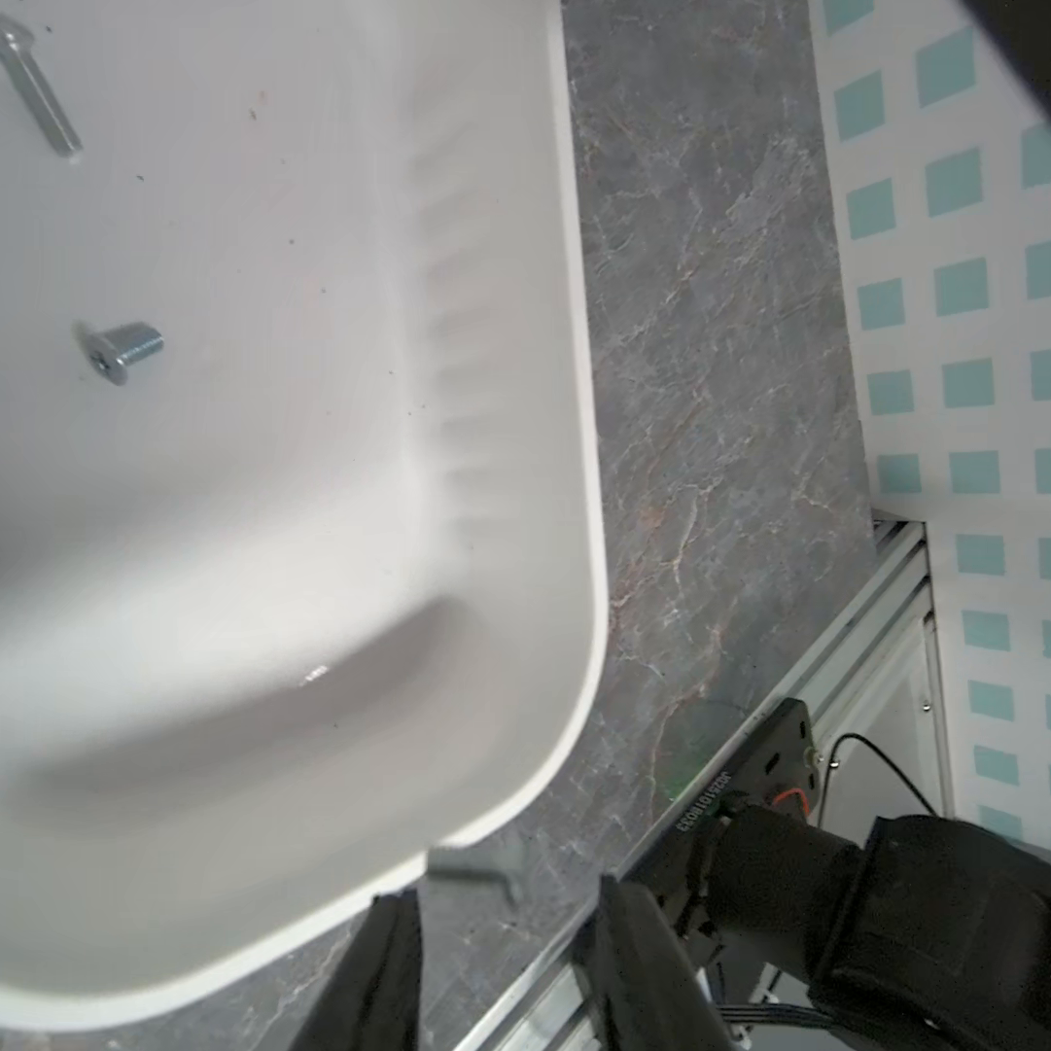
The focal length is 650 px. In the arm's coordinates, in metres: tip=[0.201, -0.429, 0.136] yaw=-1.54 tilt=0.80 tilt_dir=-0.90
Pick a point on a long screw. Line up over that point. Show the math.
Long screw: at (30, 88)
Where the gripper would land: (240, 748)
Offset right in the picture ~ -0.046 m
Offset up in the picture ~ 0.150 m
Picture right, in the arm's axes = (cos(yaw), sin(yaw)) = (cos(-1.54), sin(-1.54)) = (0.031, -1.000)
Picture up, in the arm's axes = (-sin(yaw), cos(yaw)) = (1.000, 0.031)
Move = offset right * picture right + offset up * picture up = -0.046 * (0.031, -1.000) + 0.150 * (1.000, 0.031) = (0.149, 0.051) m
Goal = tip + move = (0.201, -0.429) + (0.149, 0.051) = (0.350, -0.378) m
Length of the move = sqrt(0.149**2 + 0.051**2) = 0.157 m
Lined up to begin with (within 0.02 m)? 0.157 >= 0.02, so no
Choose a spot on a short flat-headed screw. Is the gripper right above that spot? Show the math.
Short flat-headed screw: at (118, 345)
Where the gripper would land: (240, 748)
Offset right in the picture ~ -0.029 m
Offset up in the picture ~ 0.099 m
Picture right, in the arm's axes = (cos(yaw), sin(yaw)) = (cos(-1.54), sin(-1.54)) = (0.031, -1.000)
Picture up, in the arm's axes = (-sin(yaw), cos(yaw)) = (1.000, 0.031)
Move = offset right * picture right + offset up * picture up = -0.029 * (0.031, -1.000) + 0.099 * (1.000, 0.031) = (0.098, 0.032) m
Goal = tip + move = (0.201, -0.429) + (0.098, 0.032) = (0.299, -0.397) m
Length of the move = sqrt(0.098**2 + 0.032**2) = 0.103 m
Lined up (within 0.02 m)? 0.103 >= 0.02, so no
